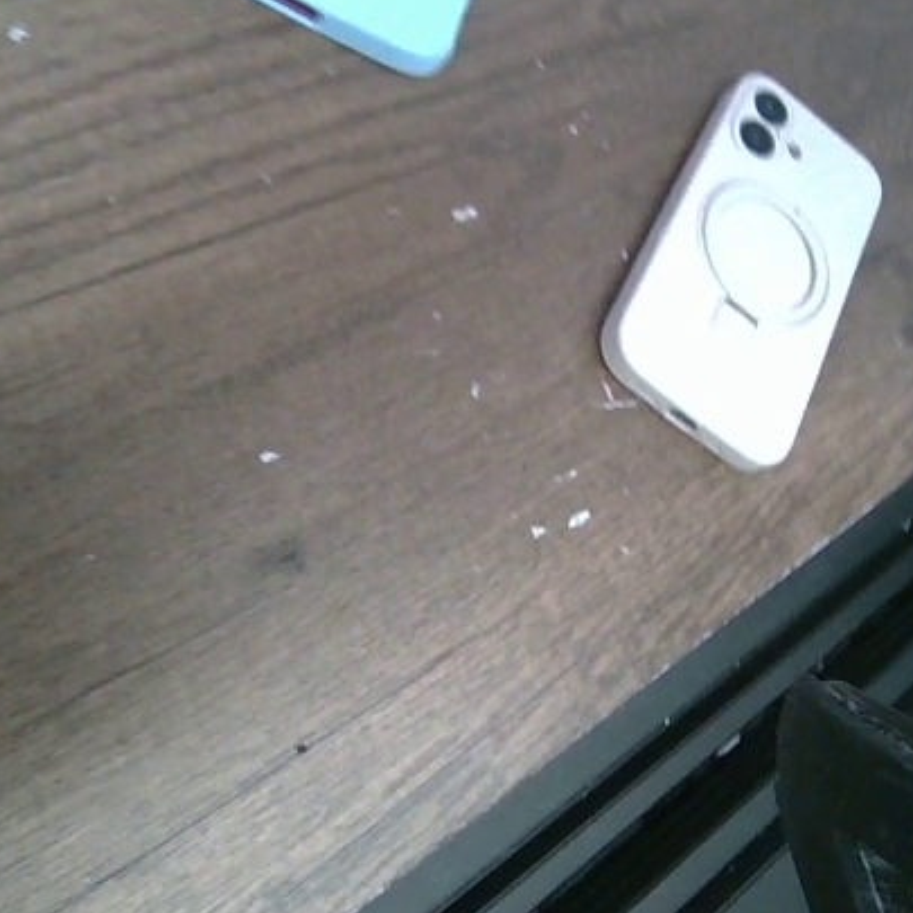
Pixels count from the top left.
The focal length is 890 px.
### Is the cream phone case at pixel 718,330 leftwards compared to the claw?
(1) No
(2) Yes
1

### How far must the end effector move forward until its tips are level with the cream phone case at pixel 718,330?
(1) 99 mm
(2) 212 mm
2

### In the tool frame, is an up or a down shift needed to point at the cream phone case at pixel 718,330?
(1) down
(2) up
1

